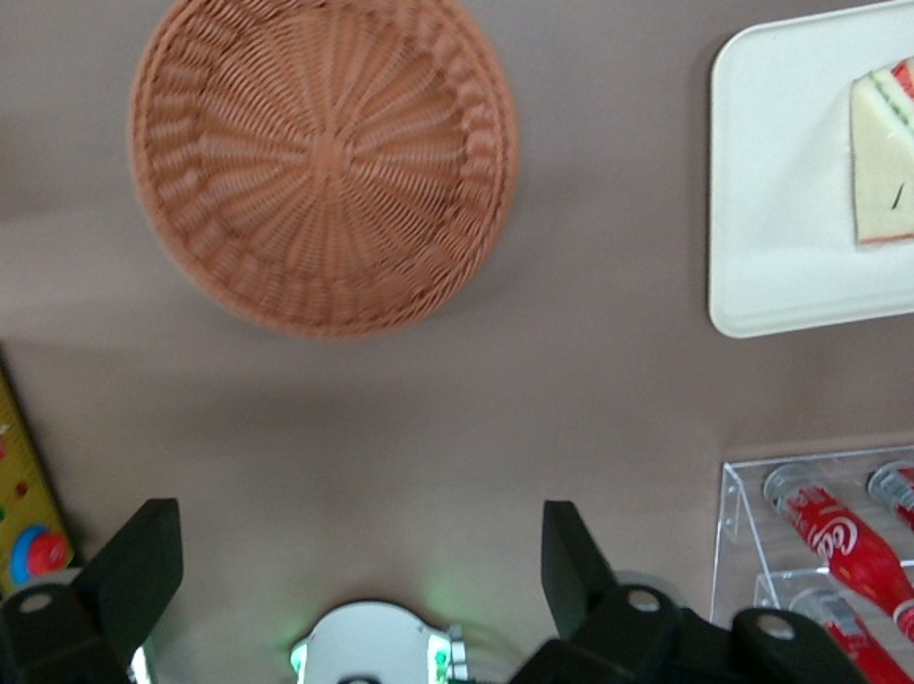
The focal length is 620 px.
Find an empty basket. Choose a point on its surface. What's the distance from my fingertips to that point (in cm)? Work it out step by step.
Where the fingertips would meet: at (366, 509), depth ≈ 16.3 cm
Empty basket: at (323, 130), depth ≈ 49.3 cm
Forward = object depth - fingertip depth = 49.3 - 16.3 = 33.0 cm
Right of the fingertips ≈ -5.9 cm
Down from the fingertips ≈ -20.0 cm
Straight-line distance = sqrt(forward^2 + right^2 + down^2) = sqrt(33.0^2 + (-5.9)^2 + (-20.0)^2) = 39.0 cm
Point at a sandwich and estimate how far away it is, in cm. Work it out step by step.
Location: (881, 154)
Edge pixels: (881, 70), (881, 242)
Span in pixels = 242 - 70 = 172 px
True span ≈ 14.4 cm
Distance = focal length * true span / span in pixels = 620 * 14.4 / 172 = 51.9 cm
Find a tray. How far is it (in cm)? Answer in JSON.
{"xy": [786, 195], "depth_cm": 52.2}
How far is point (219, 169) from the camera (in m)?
0.508
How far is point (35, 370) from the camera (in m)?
0.592
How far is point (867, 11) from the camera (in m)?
0.468
